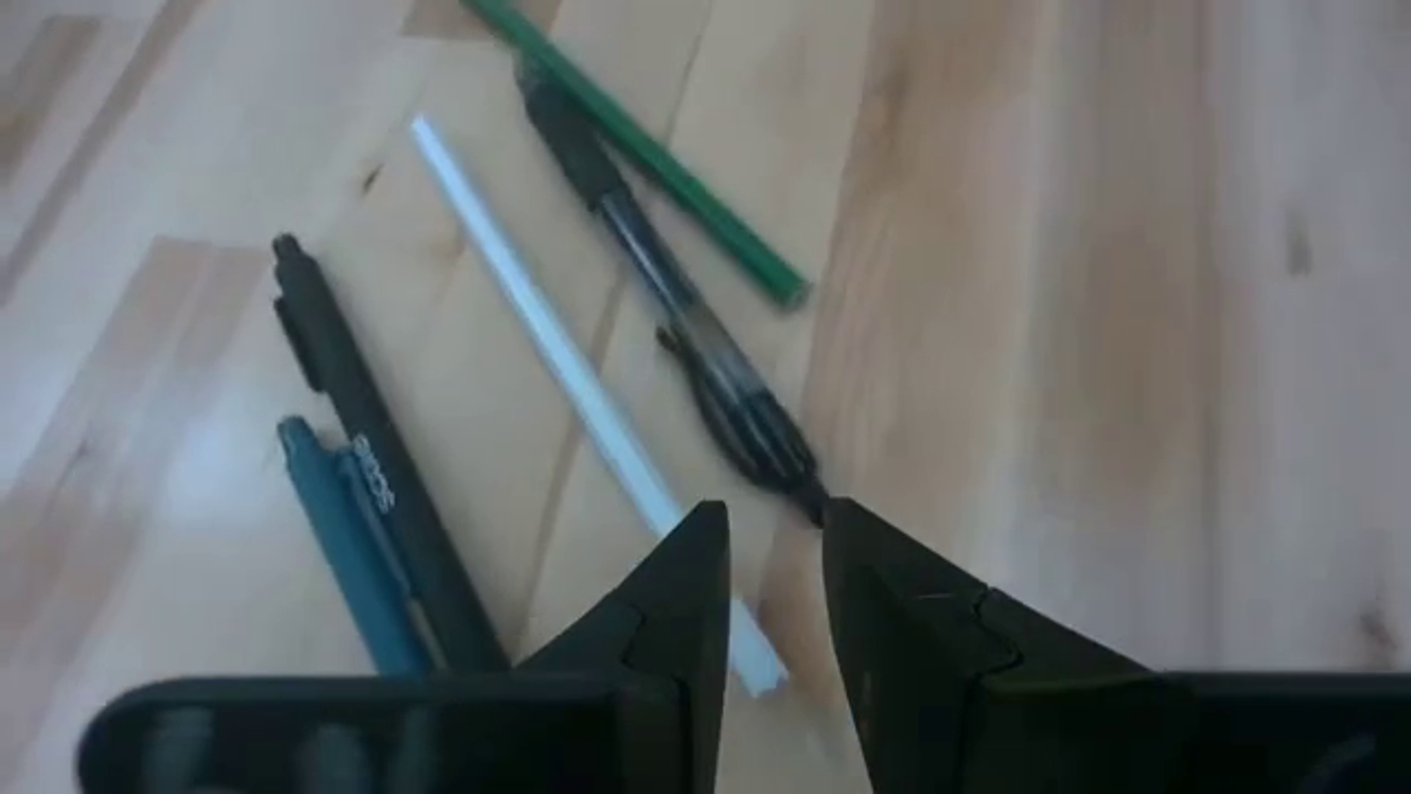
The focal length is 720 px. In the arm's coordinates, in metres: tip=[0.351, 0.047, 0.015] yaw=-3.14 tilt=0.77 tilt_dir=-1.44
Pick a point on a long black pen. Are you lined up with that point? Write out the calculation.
Long black pen: at (752, 428)
Spot straight below the gripper: (781, 558)
Offset right in the picture ≈ -0.004 m
Offset up in the picture ≈ 0.024 m
Picture right, in the arm's axes = (cos(yaw), sin(yaw)) = (cos(-3.14), sin(-3.14)) = (-1.000, -0.002)
Picture up, in the arm's axes = (-sin(yaw), cos(yaw)) = (0.002, -1.000)
Move = offset right × picture right + offset up × picture up = -0.004 × (-1.000, -0.002) + 0.024 × (0.002, -1.000) = (0.004, -0.024) m
Target = tip + move = (0.351, 0.047) + (0.004, -0.024) = (0.355, 0.023) m
Distance to move = √(0.004² + (-0.024)²) = 0.024 m
Lined up (within 0.02 m)? 0.024 ≥ 0.02, so no
